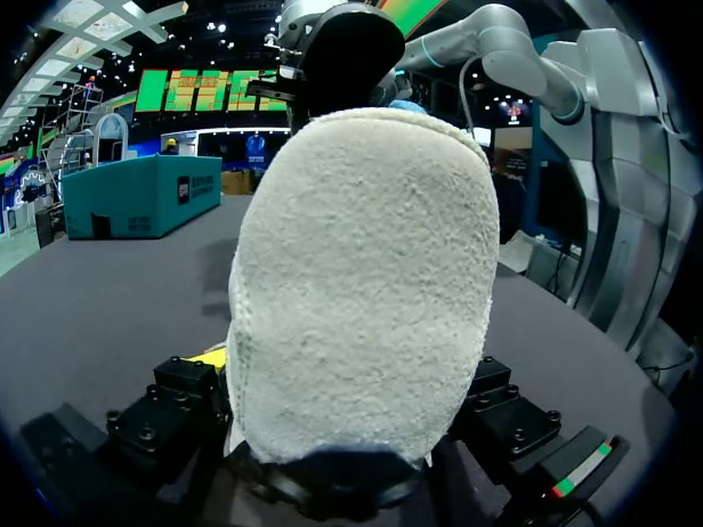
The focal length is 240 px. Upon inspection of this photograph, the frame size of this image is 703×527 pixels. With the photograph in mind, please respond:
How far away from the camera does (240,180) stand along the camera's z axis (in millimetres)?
2791

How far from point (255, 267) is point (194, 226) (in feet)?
1.471

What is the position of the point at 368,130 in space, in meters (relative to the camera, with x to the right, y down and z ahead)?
(0.004, -0.030, 0.049)

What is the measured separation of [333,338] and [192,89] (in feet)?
20.061

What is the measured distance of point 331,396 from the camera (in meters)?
0.047

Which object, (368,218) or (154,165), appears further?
(154,165)

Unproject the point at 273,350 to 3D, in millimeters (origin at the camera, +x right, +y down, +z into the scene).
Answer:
(-17, 19, 49)

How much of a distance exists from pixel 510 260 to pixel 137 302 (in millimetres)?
2320

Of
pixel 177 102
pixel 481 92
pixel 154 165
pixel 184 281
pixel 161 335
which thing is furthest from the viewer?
pixel 177 102

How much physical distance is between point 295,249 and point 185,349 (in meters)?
0.139

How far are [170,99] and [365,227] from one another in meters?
6.282

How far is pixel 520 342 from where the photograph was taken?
0.173 meters

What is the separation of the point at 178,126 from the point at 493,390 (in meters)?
6.039

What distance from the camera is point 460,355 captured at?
5.1 centimetres

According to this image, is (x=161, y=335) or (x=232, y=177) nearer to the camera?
(x=161, y=335)

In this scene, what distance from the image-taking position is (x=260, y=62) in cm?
359.1

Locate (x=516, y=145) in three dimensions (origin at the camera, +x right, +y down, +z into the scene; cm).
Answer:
(230.4, -161.9, 247.3)

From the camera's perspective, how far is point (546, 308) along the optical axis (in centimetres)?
23.8

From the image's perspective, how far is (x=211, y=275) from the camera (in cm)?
22.9

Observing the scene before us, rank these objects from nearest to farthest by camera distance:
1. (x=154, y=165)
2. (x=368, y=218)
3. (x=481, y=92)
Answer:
(x=368, y=218) < (x=154, y=165) < (x=481, y=92)

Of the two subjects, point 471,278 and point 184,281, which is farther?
point 184,281

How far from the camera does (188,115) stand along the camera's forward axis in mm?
3613

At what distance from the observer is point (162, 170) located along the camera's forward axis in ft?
0.932
